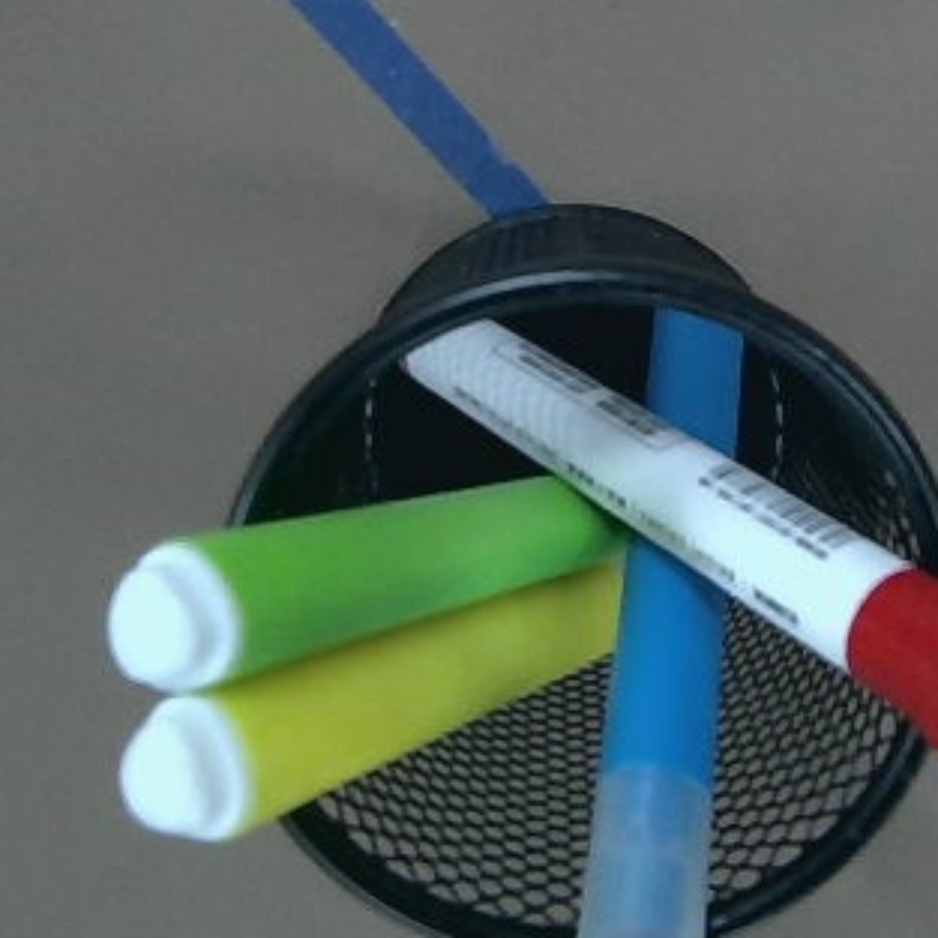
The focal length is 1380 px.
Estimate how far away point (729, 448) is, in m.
0.21
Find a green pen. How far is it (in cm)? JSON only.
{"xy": [223, 603], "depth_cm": 13.8}
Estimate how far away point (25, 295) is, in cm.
24.5
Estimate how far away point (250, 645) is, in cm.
14.1
